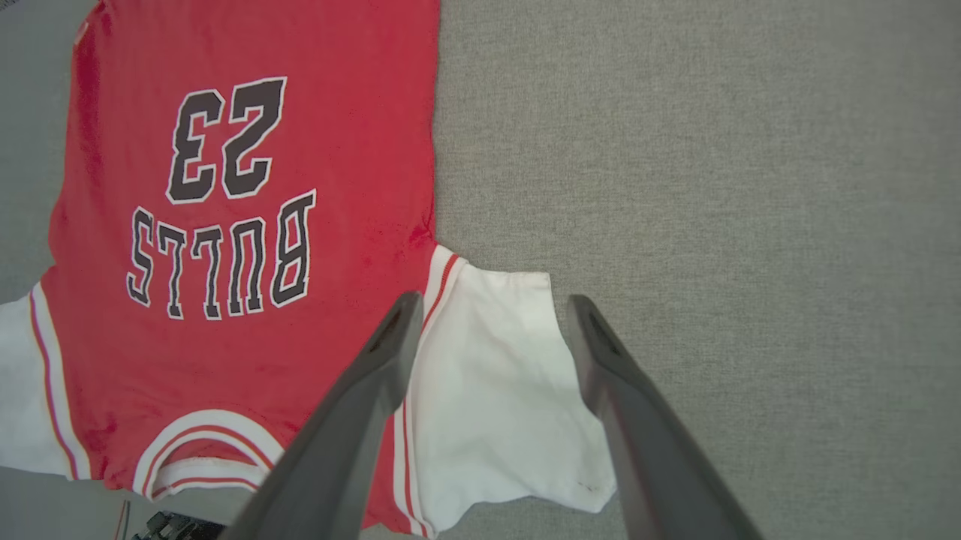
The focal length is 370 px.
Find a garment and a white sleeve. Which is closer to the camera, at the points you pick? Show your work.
Garment: at (242, 222), depth ≈ 23.2 cm
White sleeve: at (508, 432), depth ≈ 19.0 cm
Compare the depths: 19.0 < 23.2
Closer: white sleeve
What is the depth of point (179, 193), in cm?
24.6
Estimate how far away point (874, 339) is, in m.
0.16
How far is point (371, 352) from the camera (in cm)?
8.0
